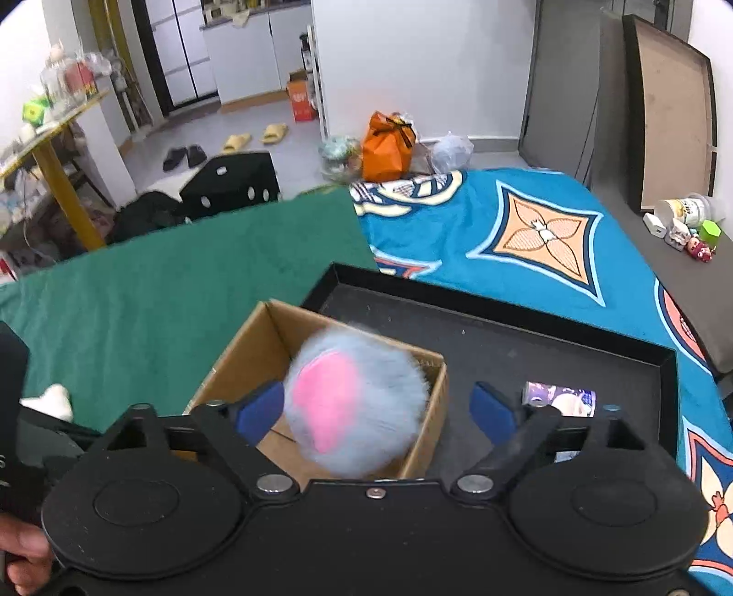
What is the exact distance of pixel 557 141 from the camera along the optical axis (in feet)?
3.81

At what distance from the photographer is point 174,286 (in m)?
0.43

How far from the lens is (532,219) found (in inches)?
17.64

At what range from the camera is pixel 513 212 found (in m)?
0.46

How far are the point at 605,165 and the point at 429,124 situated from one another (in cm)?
99.1

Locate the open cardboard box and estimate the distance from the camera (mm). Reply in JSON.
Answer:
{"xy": [270, 339], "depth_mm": 279}

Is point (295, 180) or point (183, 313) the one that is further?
point (295, 180)

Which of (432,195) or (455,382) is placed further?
(432,195)

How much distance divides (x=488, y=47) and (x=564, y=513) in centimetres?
155.2

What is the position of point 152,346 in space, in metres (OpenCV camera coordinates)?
(-0.285, 0.057, 0.365)

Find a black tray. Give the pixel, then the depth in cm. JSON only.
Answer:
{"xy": [527, 343], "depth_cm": 32.8}

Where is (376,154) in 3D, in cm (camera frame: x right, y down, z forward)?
(0.0, -55.4, 120.0)

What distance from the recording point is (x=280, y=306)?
0.844 feet

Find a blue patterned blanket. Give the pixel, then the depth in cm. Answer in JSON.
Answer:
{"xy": [541, 229], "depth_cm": 43.5}

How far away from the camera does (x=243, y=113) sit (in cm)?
201.7

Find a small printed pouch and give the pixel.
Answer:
(561, 399)

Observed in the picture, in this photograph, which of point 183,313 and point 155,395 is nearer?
point 155,395

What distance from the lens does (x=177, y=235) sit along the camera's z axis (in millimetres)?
492

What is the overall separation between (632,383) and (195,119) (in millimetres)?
2934

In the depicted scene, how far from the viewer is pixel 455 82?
3.917ft

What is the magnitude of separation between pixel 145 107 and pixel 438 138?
2.64 m
